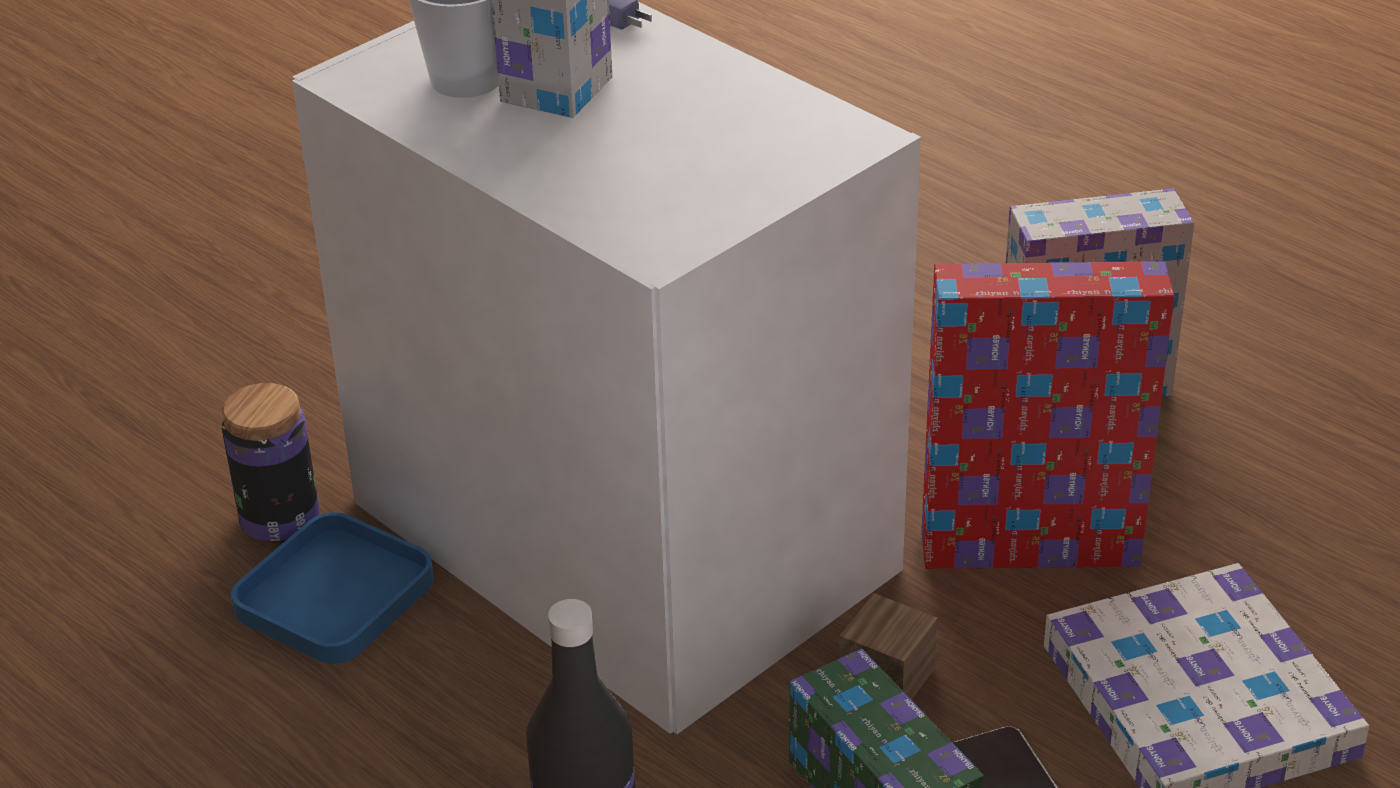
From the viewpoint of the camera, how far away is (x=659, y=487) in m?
1.770

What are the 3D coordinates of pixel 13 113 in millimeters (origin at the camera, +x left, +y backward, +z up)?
(801, -2740, 327)

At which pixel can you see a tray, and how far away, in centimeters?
(332, 587), 207.9 centimeters

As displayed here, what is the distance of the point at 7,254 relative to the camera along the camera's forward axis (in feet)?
8.232

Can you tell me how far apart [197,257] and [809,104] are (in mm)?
900

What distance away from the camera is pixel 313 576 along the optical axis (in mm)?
2091

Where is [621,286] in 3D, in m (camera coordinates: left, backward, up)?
(0.056, -1.683, 0.077)

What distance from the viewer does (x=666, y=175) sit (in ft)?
5.820

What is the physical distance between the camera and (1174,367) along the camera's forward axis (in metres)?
2.251

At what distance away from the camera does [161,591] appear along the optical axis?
6.837ft

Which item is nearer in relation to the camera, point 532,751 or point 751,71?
point 532,751

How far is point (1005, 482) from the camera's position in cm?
202.2

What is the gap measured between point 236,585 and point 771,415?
53.8 cm

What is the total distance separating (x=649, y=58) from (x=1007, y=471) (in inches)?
18.41

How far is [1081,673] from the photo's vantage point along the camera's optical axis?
193.7 cm

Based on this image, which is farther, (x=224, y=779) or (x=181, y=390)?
(x=181, y=390)

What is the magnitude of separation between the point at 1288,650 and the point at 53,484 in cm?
113.2

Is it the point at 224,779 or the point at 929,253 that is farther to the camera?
the point at 929,253

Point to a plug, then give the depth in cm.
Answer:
(626, 13), 194.5 cm
